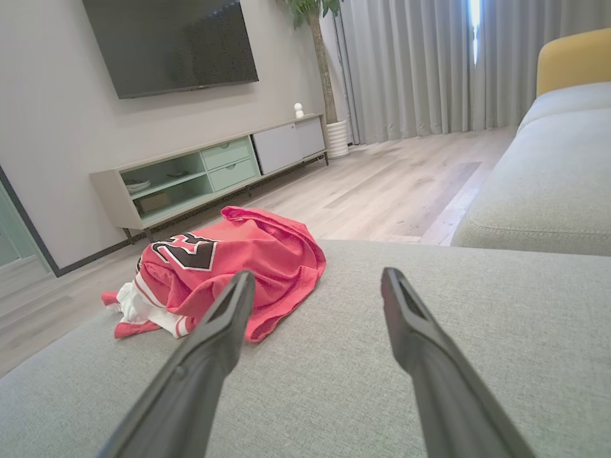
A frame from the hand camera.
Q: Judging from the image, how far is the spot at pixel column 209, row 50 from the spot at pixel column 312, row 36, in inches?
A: 47.1 in
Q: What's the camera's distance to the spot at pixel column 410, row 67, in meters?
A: 3.378 m
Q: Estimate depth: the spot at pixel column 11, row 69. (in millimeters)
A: 1611 mm
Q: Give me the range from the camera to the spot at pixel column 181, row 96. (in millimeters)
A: 2346 mm
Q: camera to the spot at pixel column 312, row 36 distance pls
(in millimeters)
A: 3141 mm
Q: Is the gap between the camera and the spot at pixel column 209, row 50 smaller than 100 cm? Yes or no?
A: no
